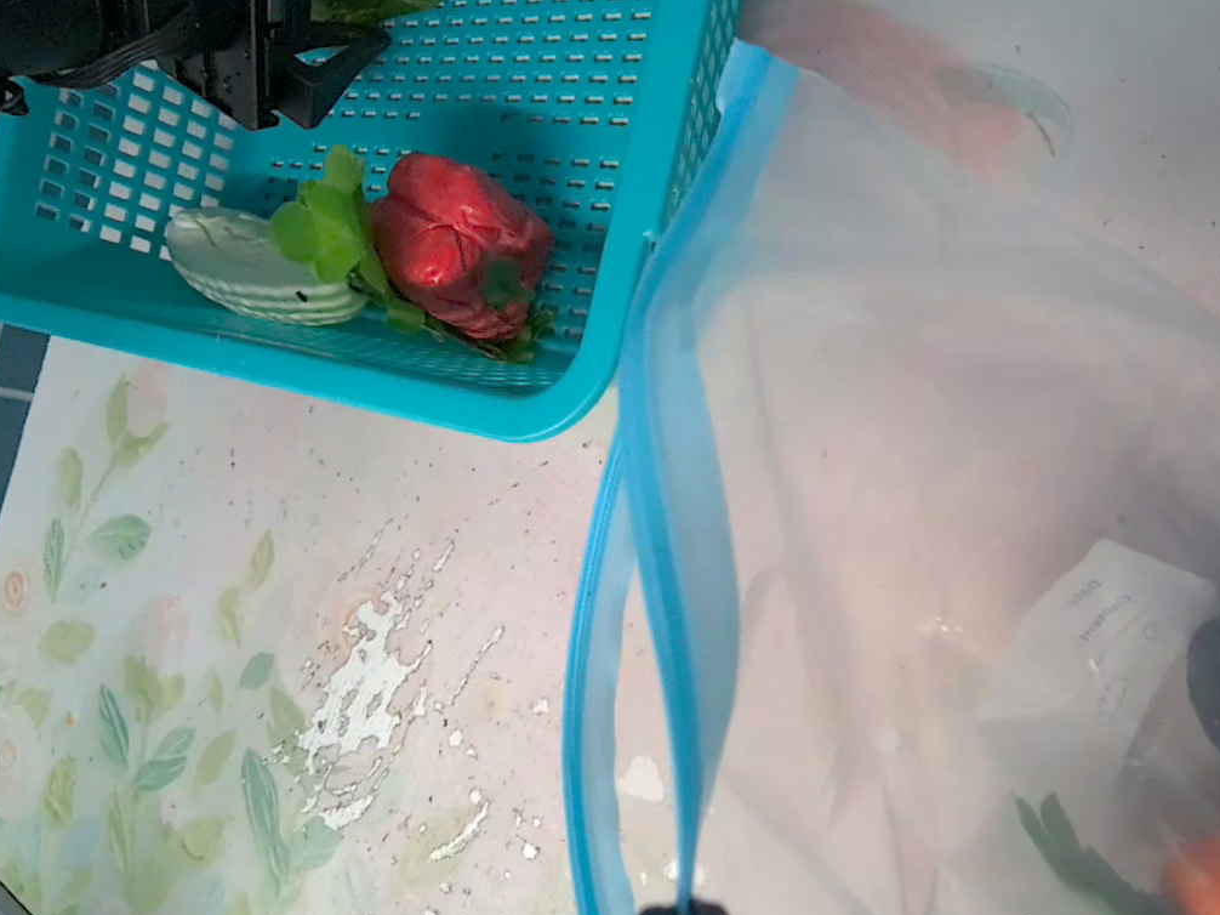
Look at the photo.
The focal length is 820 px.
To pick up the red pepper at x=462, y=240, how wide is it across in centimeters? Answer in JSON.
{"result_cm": 6.8}
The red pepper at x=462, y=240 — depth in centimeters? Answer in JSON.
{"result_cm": 32.1}
